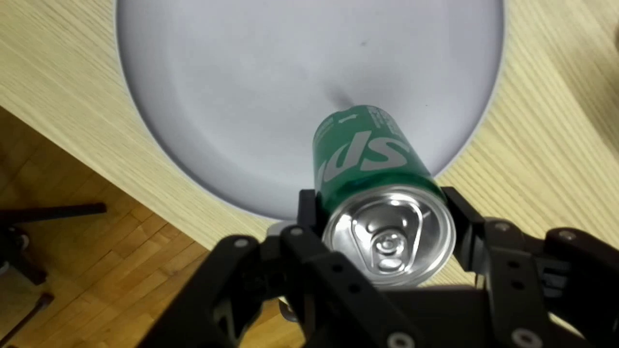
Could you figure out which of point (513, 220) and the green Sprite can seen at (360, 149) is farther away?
point (513, 220)
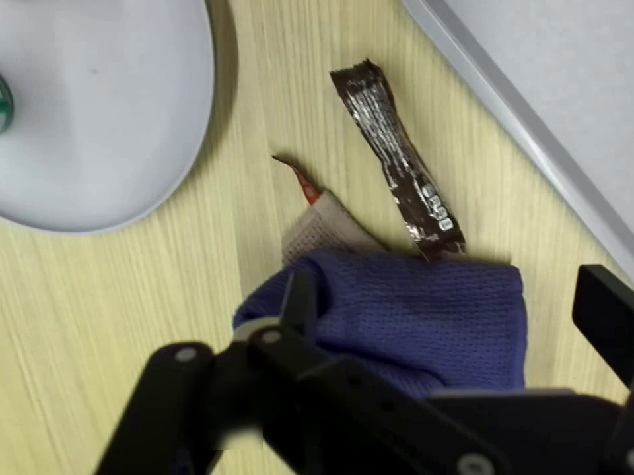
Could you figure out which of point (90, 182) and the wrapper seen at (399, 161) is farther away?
point (90, 182)
